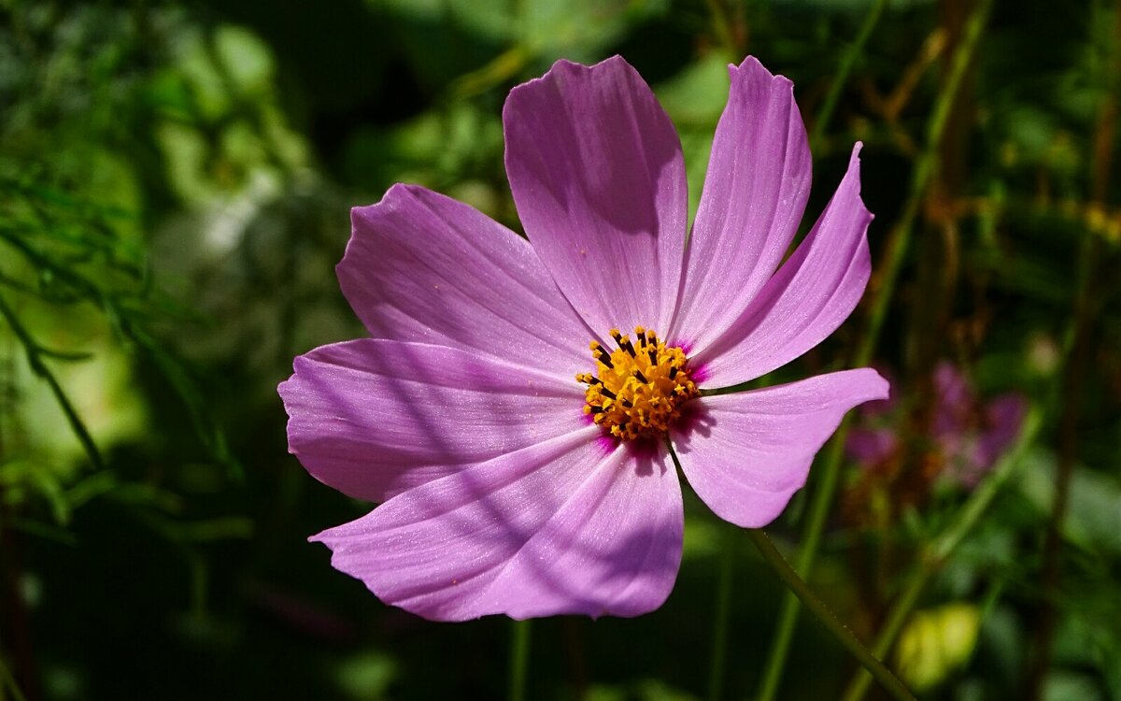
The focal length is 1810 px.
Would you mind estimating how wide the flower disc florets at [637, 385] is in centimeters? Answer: 1.3 cm
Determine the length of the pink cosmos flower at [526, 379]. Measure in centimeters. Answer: 7.2 cm
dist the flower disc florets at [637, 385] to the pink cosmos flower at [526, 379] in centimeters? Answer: 1.3 cm
